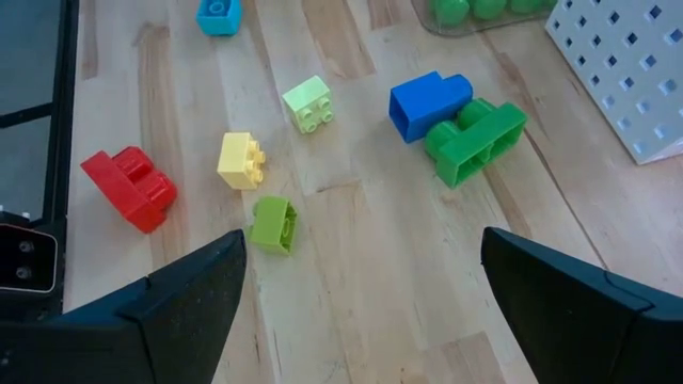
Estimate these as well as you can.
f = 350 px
- If something were placed exactly halfway between the green brick seen at 273,228 and the blue brick seen at 428,99, would it appear to the left of the green brick seen at 273,228?
= no
- If the arm picks up objects in order from the right of the image to the left, which does it grab first, the yellow brick seen at 242,156 or the blue brick seen at 428,99?
= the blue brick
- If you slide a card upward over the picture from the bottom, which of the green brick seen at 273,228 or the blue brick seen at 428,99 disappears later?
= the blue brick
